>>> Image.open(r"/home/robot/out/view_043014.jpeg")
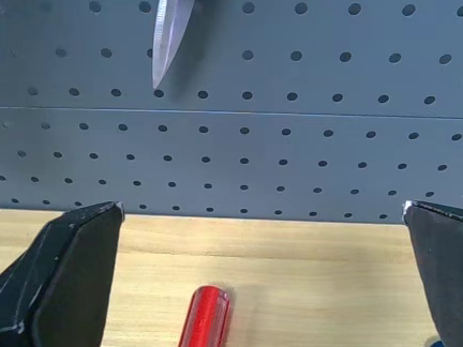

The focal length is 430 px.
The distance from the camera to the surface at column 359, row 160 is 25.5 centimetres.
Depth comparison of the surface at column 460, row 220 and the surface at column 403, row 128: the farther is the surface at column 403, row 128.
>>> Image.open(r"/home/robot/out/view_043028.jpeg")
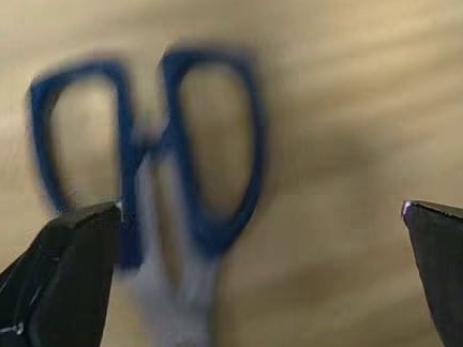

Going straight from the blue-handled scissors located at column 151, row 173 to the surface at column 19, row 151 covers 4.8 centimetres.
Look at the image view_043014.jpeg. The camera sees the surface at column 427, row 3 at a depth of 18.5 centimetres.
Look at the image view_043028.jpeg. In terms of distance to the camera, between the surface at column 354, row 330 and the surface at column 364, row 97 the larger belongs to the surface at column 364, row 97.
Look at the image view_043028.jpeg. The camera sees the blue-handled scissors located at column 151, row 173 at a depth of 15.3 centimetres.
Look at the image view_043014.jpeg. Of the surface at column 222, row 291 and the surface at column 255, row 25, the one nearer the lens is the surface at column 255, row 25.
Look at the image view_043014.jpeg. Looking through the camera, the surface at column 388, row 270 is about 26.2 centimetres away.
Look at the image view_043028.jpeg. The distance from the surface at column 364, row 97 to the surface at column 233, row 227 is 7.3 centimetres.
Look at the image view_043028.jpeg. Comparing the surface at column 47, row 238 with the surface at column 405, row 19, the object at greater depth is the surface at column 405, row 19.
